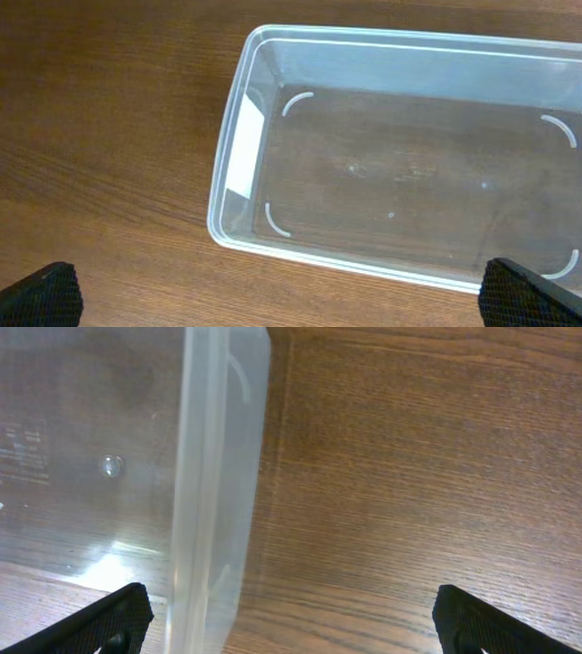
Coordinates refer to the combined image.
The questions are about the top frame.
Left or right: which way must the jaws travel to line up with the container at [244, 152]?
[a] right
[b] left
Answer: [b]
The container at [244, 152]: still ahead of the fingertips after they advance 15 in in the direction they face?
[a] Yes
[b] No
Answer: [b]
